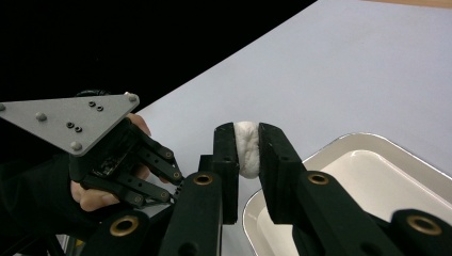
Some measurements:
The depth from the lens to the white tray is 20 centimeters.
